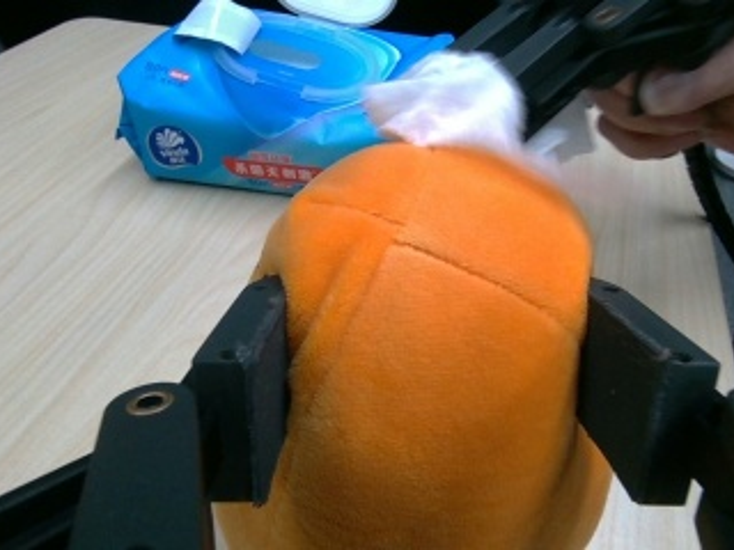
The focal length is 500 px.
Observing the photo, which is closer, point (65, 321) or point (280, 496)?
point (280, 496)

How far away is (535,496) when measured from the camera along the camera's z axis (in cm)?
8.1

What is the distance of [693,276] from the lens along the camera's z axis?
0.863 ft

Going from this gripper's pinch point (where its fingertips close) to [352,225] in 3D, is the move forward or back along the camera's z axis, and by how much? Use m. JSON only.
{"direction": "back", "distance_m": 0.025}

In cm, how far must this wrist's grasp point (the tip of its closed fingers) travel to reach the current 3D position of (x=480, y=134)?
4.6

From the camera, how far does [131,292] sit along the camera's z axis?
10.45 inches

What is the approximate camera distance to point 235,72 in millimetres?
289

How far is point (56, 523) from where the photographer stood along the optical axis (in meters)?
0.063

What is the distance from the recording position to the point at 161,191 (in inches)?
12.73

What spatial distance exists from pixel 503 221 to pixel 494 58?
92 mm

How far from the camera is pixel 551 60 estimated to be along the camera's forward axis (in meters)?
0.134

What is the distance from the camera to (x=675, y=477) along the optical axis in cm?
7.1

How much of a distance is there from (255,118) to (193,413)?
0.790 feet

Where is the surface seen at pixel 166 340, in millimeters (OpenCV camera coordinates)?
(-96, 31, 243)

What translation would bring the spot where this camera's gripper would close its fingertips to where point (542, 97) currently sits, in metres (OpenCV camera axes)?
(0.034, -0.056, 0.021)

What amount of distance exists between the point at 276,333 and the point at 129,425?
0.026 metres

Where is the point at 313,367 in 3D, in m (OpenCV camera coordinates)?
(-0.009, 0.015, 0.084)

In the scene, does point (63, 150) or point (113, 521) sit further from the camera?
point (63, 150)

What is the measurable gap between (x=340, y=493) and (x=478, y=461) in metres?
0.022

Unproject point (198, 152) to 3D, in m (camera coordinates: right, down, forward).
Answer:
(-0.099, -0.073, 0.297)

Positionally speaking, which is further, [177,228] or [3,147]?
[3,147]

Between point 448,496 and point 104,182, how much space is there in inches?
12.91

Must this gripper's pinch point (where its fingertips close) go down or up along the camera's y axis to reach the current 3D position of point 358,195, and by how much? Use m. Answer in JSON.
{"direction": "up", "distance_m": 0.022}

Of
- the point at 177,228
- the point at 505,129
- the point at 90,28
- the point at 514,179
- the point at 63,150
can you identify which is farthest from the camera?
the point at 90,28

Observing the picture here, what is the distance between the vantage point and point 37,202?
1.048 feet

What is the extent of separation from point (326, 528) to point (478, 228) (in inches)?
2.18

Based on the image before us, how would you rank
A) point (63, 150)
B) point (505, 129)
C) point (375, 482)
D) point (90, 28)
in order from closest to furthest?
point (375, 482) → point (505, 129) → point (63, 150) → point (90, 28)
